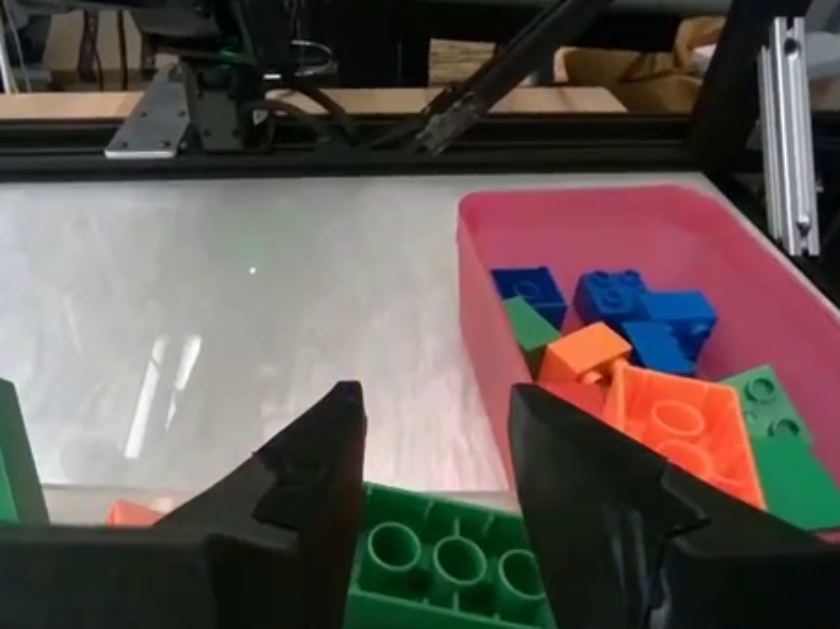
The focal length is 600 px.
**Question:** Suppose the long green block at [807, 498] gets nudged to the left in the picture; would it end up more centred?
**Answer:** yes

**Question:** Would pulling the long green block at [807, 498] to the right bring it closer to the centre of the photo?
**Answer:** no

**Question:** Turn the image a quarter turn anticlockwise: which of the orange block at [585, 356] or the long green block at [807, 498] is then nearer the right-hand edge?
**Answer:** the long green block

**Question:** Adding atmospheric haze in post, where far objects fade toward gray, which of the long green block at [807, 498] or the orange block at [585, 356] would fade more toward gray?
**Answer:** the orange block

